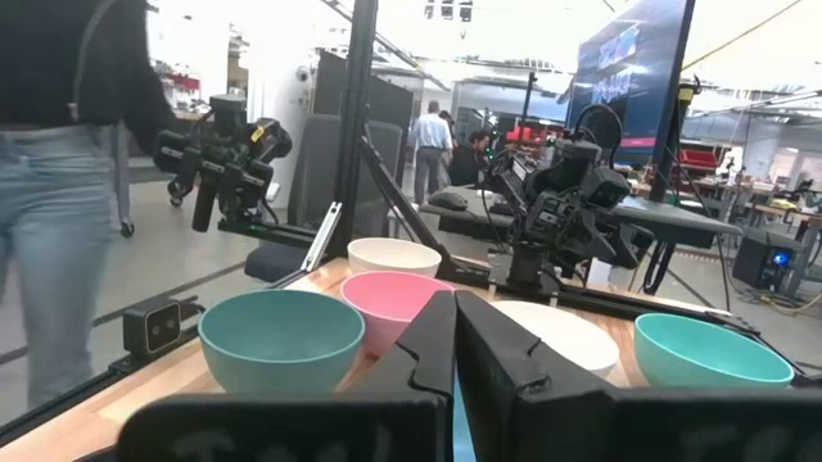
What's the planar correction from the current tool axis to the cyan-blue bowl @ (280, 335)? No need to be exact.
6 inches to the left, then 8 inches down
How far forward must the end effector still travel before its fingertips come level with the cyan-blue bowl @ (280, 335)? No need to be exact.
11 inches
